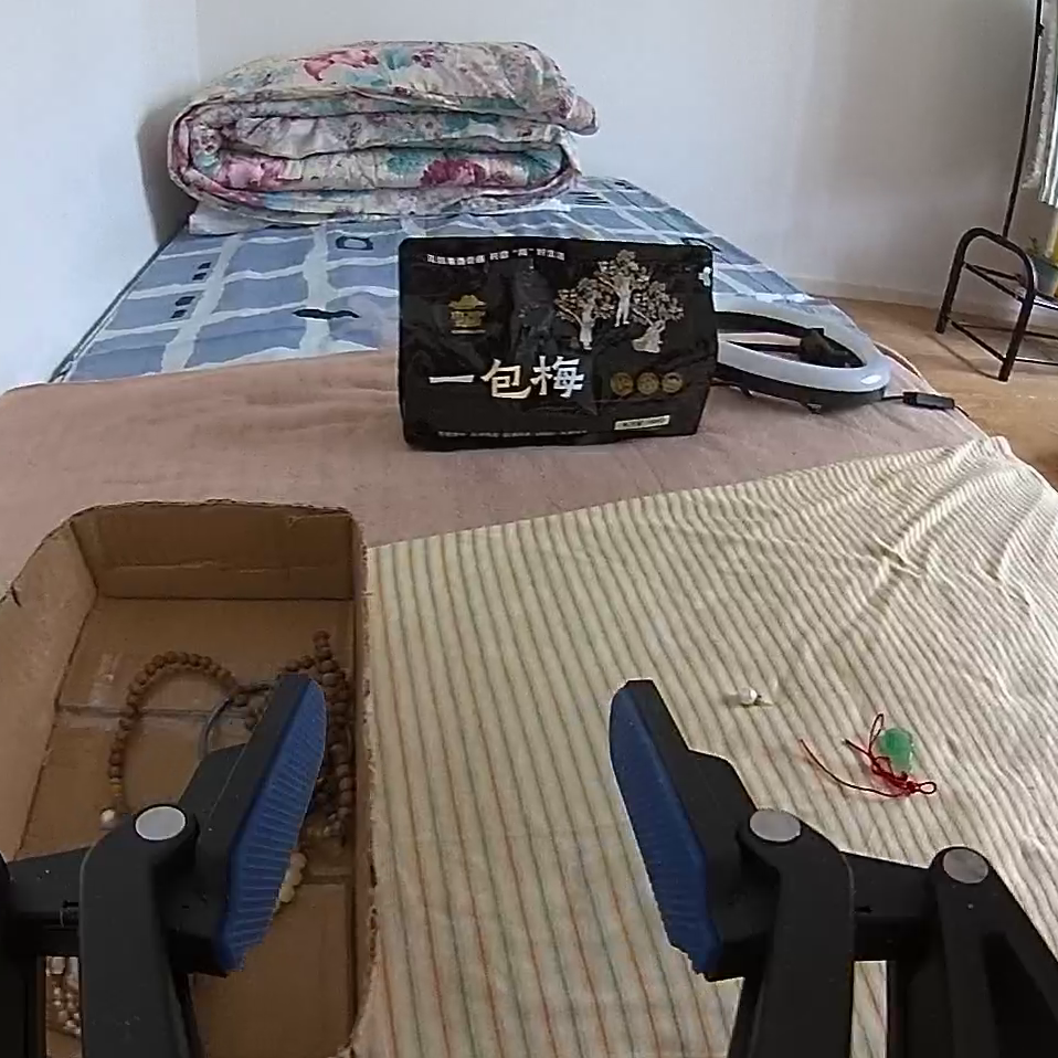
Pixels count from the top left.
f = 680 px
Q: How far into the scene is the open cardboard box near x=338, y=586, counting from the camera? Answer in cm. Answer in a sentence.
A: In this image, the depth of the open cardboard box near x=338, y=586 is roughly 35.5 cm.
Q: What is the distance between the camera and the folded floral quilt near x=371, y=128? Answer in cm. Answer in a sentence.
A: From the viewpoint of this photo, the folded floral quilt near x=371, y=128 is 100.8 cm away.
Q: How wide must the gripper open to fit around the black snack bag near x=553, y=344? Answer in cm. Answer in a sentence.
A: To fit around the black snack bag near x=553, y=344, the fingers should spread 14.8 cm.
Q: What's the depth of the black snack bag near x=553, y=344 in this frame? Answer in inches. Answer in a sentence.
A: Measured from the camera, the black snack bag near x=553, y=344 is 18.5 in away.
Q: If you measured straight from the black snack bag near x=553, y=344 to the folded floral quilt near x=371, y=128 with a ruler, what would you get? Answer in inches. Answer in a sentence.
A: The distance separating the black snack bag near x=553, y=344 and the folded floral quilt near x=371, y=128 is roughly 31.1 in.
